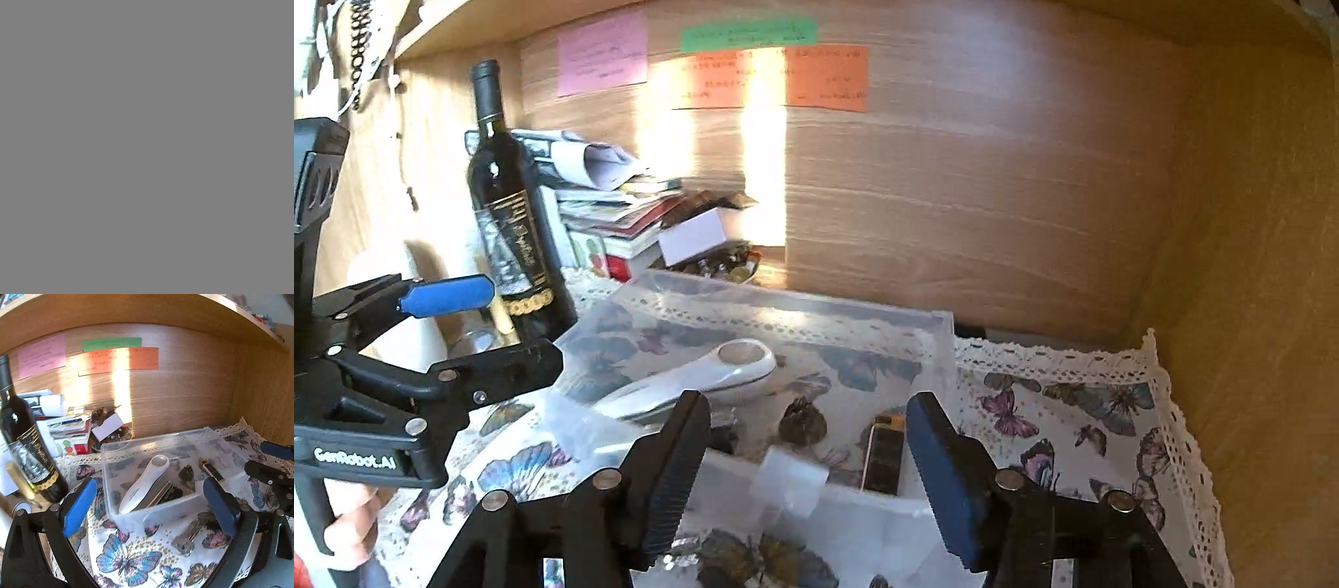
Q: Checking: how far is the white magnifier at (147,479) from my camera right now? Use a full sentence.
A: Along the camera's viewing axis, the white magnifier at (147,479) is 9.6 inches out.
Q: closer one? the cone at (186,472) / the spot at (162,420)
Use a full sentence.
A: Of the cone at (186,472) and the spot at (162,420), the shallower in depth is the cone at (186,472).
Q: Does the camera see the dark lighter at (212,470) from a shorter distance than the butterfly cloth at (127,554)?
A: no
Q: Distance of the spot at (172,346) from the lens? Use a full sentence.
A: Looking through the camera, the spot at (172,346) is about 12.0 inches away.
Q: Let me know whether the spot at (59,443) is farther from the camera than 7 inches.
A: yes
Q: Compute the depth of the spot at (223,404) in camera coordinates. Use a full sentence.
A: Relative to the camera, the spot at (223,404) sits at a depth of 17.9 inches.
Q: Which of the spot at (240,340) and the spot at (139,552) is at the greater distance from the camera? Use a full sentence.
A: Of the spot at (240,340) and the spot at (139,552), the one with the larger depth is the spot at (240,340).
